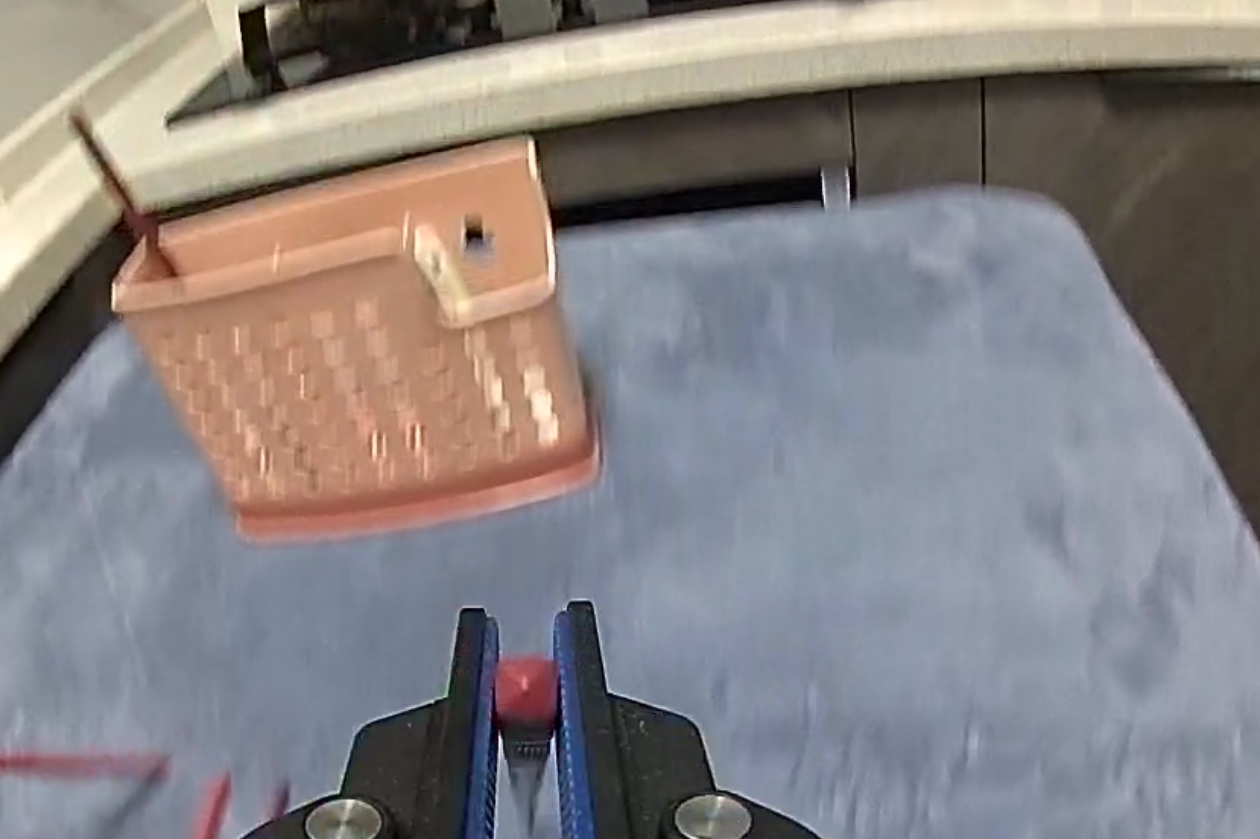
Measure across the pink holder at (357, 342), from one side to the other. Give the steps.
True span ≈ 16.5 cm
Edge pixels: (313, 184), (390, 528)
Span in pixels = √((390 − 313)² + (528 − 184)²) = 353 px
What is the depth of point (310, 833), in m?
0.074
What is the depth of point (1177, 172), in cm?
71.0
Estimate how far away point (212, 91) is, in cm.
93.2
